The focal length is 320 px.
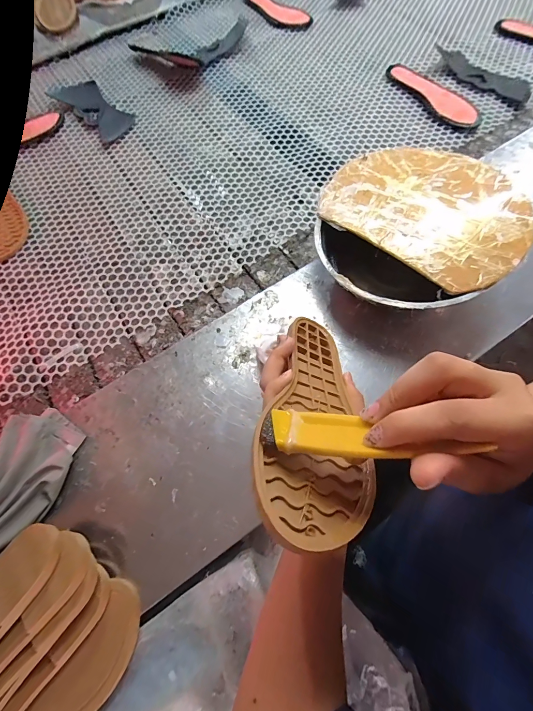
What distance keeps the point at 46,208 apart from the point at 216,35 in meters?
0.610

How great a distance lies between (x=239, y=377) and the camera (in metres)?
0.391

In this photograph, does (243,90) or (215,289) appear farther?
(243,90)

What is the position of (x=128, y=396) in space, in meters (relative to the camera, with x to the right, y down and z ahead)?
(-0.169, 0.050, 0.387)

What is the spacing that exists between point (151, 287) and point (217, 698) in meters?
0.468

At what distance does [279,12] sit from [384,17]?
25.0cm

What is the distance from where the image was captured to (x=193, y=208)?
1.785 feet

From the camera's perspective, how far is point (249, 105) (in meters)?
0.646

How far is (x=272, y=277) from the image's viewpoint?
0.480 meters

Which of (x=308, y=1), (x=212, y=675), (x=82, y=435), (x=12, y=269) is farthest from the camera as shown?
(x=308, y=1)

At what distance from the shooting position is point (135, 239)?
0.522 metres

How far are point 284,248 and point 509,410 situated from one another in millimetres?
409

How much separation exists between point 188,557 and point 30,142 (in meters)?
0.815

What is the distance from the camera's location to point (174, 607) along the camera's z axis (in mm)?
297

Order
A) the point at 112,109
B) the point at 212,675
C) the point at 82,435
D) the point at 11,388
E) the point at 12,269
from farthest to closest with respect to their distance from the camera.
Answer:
the point at 112,109
the point at 12,269
the point at 11,388
the point at 82,435
the point at 212,675

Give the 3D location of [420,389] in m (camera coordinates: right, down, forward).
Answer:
(0.082, 0.018, 0.167)

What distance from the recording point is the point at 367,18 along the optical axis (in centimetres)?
74.9

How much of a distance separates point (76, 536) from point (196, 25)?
42.85 inches

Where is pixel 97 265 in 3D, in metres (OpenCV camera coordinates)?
(-0.267, -0.142, 0.501)

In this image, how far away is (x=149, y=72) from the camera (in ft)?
2.350

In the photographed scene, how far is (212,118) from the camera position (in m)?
0.634

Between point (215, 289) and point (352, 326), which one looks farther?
point (215, 289)

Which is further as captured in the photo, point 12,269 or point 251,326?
point 12,269
